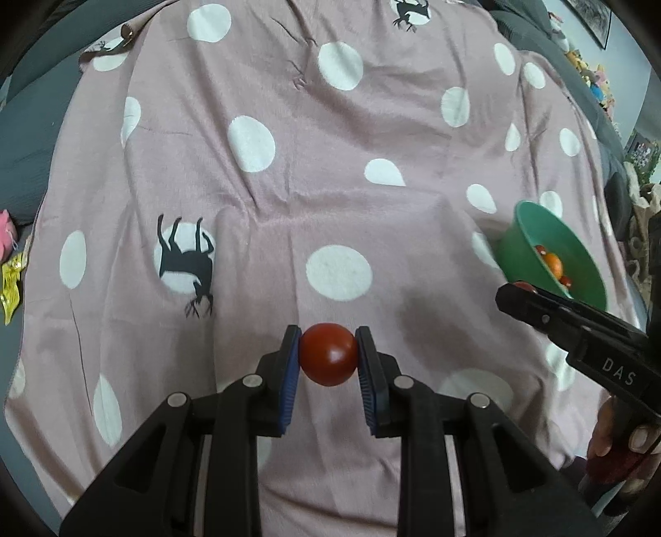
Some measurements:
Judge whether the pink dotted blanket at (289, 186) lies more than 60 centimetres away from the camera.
nope
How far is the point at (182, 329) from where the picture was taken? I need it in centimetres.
Its depth is about 19.9 centimetres.
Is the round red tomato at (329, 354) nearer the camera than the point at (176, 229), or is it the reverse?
The round red tomato at (329, 354).
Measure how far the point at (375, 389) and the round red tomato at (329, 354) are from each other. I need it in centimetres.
3.0 centimetres
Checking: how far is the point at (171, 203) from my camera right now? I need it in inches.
About 8.5 inches.
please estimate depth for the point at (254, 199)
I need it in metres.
Its depth is about 0.270 metres.
